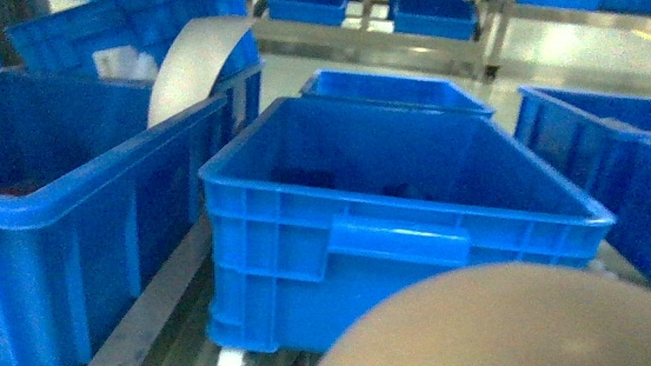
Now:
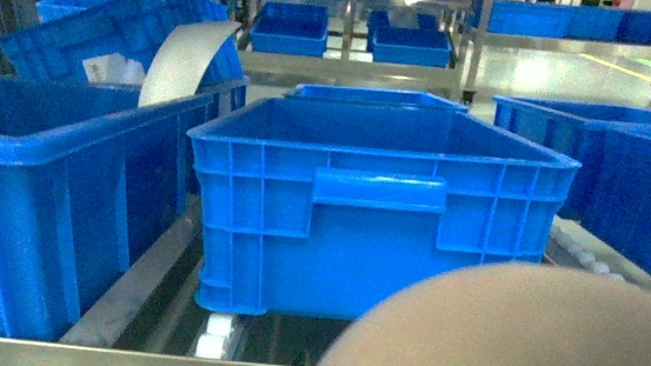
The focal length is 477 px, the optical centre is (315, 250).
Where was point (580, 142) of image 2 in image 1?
[610, 153]
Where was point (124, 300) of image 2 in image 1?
[134, 338]
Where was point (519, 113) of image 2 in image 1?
[546, 111]
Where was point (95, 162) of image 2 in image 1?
[105, 200]
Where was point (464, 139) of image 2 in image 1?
[488, 155]
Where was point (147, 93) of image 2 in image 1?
[159, 94]
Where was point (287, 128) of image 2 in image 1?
[303, 129]
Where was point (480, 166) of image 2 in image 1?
[507, 220]
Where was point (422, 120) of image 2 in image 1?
[443, 124]
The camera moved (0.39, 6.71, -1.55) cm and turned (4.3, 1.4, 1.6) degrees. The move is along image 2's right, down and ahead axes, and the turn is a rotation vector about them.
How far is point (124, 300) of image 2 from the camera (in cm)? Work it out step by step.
Match in image 1: (134, 338)
Lens distortion: small
With the camera's turn undone = (134, 338) rotated by (-4.3, -1.4, -1.6) degrees = (120, 382)
Shift in y = 382 - 300 = 82 px
Pixels from centre = 382 - 250 = 132 px
Depth = (focal length * move down - pixels from centre * move ahead) / shift = (477 * 6.71 - 132 * (-1.55)) / 82 = (3200.67 - (-204.6)) / 82 = 3405.27 / 82 = 41.5 cm
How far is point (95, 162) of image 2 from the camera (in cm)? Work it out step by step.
Match in image 1: (105, 200)
Lens distortion: small
With the camera's turn undone = (105, 200) rotated by (-4.3, -1.4, -1.6) degrees = (91, 242)
Shift in y = 242 - 162 = 80 px
Pixels from centre = 242 - 250 = -8 px
Depth = (focal length * move down - pixels from centre * move ahead) / shift = (477 * 6.71 - (-8) * (-1.55)) / 80 = (3200.67 - 12.4) / 80 = 3188.27 / 80 = 39.9 cm
